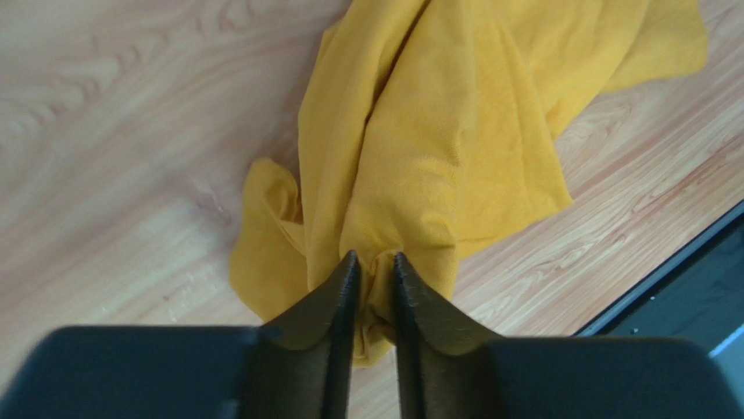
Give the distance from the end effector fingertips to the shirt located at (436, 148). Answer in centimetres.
5.3 cm
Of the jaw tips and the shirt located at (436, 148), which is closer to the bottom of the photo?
the jaw tips
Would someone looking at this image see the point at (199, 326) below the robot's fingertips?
yes
